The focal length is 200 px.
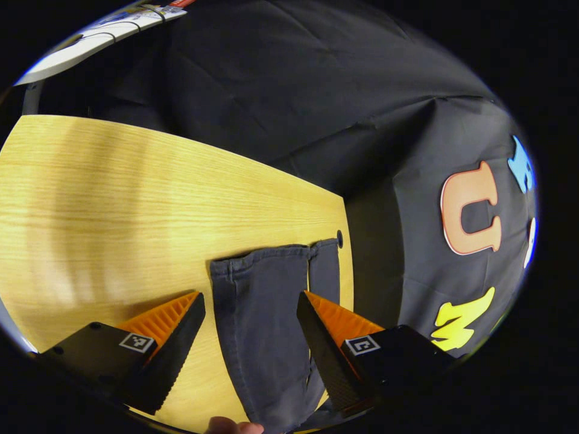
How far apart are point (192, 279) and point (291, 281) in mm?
154

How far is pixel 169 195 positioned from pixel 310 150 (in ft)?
2.000

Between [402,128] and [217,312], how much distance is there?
0.787 metres

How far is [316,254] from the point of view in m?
0.340

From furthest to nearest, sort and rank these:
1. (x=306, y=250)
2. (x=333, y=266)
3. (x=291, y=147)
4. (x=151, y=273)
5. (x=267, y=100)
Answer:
1. (x=291, y=147)
2. (x=267, y=100)
3. (x=333, y=266)
4. (x=306, y=250)
5. (x=151, y=273)

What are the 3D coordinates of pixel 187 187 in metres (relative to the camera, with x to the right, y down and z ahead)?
(-0.088, -0.030, 0.148)

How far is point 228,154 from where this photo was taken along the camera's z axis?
0.661 feet

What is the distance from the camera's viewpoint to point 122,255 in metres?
0.091

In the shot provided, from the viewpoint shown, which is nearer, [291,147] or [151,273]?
[151,273]

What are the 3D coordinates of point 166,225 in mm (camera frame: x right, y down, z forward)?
(-93, 7, 125)

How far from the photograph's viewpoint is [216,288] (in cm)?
15.4

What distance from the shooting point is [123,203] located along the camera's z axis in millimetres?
97

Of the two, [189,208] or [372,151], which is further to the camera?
[372,151]

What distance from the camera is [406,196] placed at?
48.9cm

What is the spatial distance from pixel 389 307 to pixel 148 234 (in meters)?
0.662

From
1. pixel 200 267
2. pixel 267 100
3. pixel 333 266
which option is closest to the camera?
pixel 200 267

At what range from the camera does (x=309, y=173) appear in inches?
28.84

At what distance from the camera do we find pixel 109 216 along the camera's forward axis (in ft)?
0.284

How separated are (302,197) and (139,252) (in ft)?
0.961

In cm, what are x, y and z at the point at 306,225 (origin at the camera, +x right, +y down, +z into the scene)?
(3.0, 1.7, 34.9)

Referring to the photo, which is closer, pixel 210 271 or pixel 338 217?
pixel 210 271

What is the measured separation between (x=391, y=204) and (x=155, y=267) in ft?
1.891

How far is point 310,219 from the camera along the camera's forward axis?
372mm
